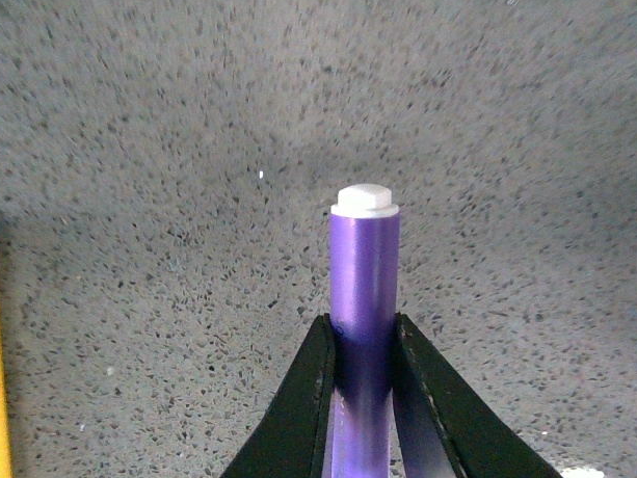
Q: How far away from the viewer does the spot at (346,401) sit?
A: roughly 3.6 inches
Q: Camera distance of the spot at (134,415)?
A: roughly 5.9 inches
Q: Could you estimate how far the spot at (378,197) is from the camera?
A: roughly 3.4 inches
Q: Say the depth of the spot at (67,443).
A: roughly 5.8 inches
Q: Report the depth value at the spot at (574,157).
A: roughly 6.5 inches
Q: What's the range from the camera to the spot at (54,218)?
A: roughly 6.0 inches
